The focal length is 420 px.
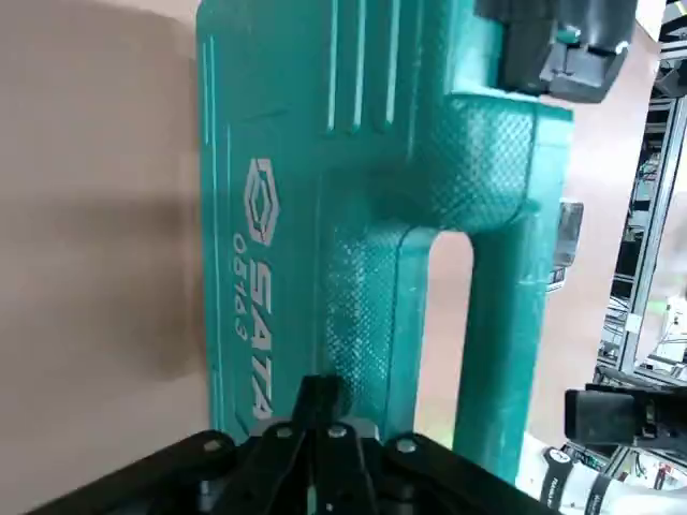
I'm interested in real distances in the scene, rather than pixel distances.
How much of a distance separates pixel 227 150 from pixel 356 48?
136 mm

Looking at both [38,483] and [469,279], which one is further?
[469,279]

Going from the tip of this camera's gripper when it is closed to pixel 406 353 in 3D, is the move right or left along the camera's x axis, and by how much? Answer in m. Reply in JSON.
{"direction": "right", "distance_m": 0.031}

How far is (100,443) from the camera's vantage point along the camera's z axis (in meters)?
0.321

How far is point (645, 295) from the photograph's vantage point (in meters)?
1.705

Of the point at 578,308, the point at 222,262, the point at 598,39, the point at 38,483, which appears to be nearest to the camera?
the point at 598,39

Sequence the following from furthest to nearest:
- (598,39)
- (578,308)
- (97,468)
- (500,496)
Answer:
(578,308) > (97,468) > (598,39) > (500,496)

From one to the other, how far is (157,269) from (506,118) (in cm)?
28.8

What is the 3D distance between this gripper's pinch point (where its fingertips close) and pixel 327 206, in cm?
7.2

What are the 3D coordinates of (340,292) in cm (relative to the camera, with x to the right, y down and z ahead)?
(-0.2, 1.0, 15.1)

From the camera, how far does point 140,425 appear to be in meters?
0.341

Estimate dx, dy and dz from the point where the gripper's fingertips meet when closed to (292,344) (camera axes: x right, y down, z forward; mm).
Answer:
(-15, -14, 30)

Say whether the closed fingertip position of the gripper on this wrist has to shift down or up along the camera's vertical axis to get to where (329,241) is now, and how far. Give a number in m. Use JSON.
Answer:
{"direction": "up", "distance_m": 0.059}

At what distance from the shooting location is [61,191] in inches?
10.74

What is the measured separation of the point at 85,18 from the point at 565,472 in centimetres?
91.4

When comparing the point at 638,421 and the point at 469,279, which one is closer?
the point at 638,421

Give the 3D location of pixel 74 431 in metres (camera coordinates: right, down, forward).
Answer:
(-0.201, 0.125, 0.307)

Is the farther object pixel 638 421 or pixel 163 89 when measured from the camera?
pixel 638 421

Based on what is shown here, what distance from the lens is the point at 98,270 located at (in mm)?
297

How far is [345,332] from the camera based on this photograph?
0.151m

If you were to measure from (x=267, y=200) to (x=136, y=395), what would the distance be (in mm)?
229

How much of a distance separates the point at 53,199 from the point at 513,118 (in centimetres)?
28.4

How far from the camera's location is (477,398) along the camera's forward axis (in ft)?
0.481

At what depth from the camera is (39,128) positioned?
258 millimetres

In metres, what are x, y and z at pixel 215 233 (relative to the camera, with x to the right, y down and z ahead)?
(-0.087, -0.020, 0.279)

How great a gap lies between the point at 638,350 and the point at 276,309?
2090 millimetres

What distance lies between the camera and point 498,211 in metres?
0.124
